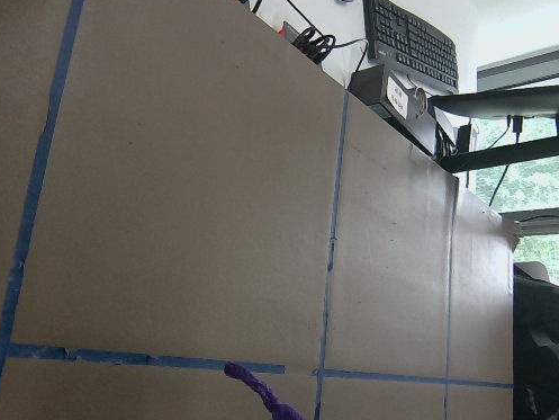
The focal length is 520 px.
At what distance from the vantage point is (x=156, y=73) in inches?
19.80

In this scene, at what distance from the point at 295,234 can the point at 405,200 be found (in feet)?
1.027

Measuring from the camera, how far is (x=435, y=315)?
3.087 feet

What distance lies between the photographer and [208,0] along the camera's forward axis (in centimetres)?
56.6

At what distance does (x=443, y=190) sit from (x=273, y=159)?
51.4 centimetres

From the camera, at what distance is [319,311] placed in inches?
26.32

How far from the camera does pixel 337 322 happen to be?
69.8 cm

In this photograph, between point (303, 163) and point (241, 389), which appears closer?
point (241, 389)

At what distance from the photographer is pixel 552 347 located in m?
1.475

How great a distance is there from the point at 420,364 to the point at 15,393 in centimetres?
67.2

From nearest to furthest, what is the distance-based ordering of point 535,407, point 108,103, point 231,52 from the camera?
point 108,103
point 231,52
point 535,407

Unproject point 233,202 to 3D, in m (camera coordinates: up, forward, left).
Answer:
(0.008, 0.566, 0.050)

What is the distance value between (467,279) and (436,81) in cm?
47.7

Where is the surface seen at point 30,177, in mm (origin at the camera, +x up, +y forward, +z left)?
(25, 400, 188)

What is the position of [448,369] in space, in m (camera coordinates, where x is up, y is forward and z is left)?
(-0.297, 0.960, -0.314)

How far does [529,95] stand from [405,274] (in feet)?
1.159

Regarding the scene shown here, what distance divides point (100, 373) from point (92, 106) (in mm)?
222

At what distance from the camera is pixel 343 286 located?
71.5 cm

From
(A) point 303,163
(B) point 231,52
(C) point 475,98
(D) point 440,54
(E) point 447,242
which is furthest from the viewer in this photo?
(D) point 440,54

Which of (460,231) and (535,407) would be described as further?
(535,407)

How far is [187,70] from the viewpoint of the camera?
1.747ft

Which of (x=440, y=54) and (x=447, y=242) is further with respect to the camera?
(x=440, y=54)

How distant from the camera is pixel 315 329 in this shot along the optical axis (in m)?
0.659
